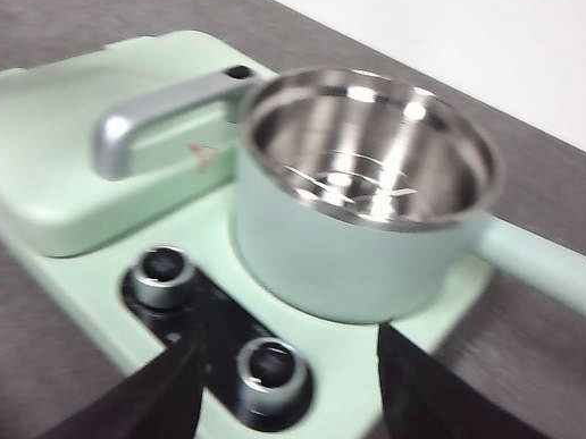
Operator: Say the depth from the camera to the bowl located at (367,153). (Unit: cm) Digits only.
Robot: 36.3
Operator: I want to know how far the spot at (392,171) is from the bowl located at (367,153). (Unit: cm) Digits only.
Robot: 2.2
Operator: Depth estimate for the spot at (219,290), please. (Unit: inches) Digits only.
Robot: 12.0
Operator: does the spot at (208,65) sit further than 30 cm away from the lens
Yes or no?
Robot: Yes
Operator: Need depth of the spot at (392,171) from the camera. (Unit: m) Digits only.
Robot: 0.359
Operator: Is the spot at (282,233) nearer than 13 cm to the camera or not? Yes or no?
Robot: No
